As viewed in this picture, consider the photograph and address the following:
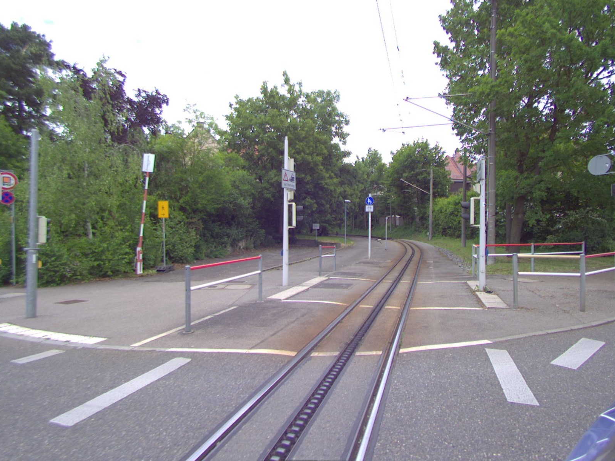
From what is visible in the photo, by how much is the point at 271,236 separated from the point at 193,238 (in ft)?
48.5

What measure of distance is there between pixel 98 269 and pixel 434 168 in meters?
43.4

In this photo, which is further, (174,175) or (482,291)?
(174,175)

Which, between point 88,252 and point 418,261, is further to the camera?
point 418,261

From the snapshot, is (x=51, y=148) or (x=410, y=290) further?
(x=51, y=148)

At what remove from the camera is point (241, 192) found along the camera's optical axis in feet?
75.9

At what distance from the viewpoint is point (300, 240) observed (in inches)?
1313

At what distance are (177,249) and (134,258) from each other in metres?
3.16

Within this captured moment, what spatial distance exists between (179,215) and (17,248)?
6.18 metres

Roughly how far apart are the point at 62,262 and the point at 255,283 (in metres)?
5.99

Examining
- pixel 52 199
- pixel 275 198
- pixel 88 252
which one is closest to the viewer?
pixel 52 199

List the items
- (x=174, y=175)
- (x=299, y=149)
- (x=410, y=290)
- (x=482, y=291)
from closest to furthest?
(x=482, y=291) → (x=410, y=290) → (x=174, y=175) → (x=299, y=149)

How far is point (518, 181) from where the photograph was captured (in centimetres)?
1757

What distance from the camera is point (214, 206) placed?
19.6m

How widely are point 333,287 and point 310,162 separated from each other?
18617 millimetres

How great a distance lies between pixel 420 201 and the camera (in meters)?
52.7

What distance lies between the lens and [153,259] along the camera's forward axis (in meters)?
15.4

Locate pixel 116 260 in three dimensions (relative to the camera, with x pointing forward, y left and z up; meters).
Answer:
(12.75, 6.39, -0.96)

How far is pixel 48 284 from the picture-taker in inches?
458

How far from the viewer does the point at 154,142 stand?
18.6m

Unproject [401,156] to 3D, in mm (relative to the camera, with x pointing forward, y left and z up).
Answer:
(52155, -12883, 9801)

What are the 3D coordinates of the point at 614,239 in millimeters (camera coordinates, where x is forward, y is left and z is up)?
(19509, -15635, -442)

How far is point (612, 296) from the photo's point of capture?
7.93 metres
